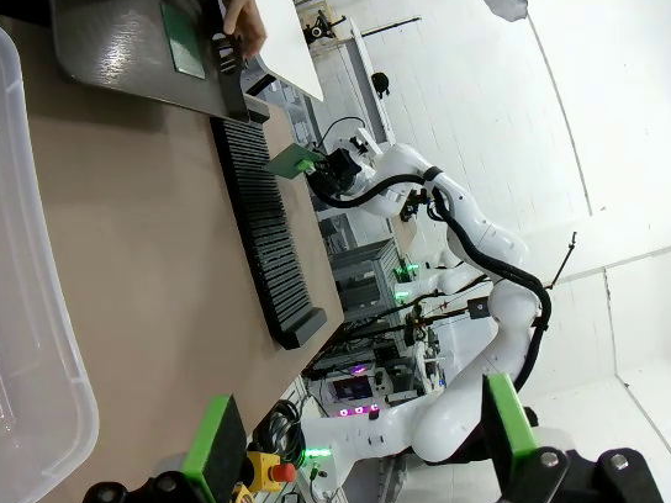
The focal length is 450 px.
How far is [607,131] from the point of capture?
11.720ft

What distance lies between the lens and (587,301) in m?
3.955

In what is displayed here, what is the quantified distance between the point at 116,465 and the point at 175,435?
107 millimetres

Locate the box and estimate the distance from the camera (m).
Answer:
(4, 274), 0.277 m

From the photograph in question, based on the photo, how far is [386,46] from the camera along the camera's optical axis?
13.029 feet

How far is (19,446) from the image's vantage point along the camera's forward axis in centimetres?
27.3

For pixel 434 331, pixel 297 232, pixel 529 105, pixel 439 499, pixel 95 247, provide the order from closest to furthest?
pixel 95 247, pixel 297 232, pixel 434 331, pixel 439 499, pixel 529 105

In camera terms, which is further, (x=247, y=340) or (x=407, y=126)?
(x=407, y=126)

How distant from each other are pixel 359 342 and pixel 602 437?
2371 millimetres

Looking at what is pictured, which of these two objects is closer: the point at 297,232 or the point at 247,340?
the point at 247,340

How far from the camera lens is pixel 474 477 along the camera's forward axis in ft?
11.565

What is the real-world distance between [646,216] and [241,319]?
14.199 ft

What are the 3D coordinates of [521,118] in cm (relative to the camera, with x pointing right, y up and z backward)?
(171.5, 124.7, -379.3)

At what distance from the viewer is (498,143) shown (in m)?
3.901

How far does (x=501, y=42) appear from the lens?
3676mm

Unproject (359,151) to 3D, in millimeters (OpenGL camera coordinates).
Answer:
(53, 223, -975)

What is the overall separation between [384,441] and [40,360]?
83.4 centimetres

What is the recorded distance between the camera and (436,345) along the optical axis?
9.023ft
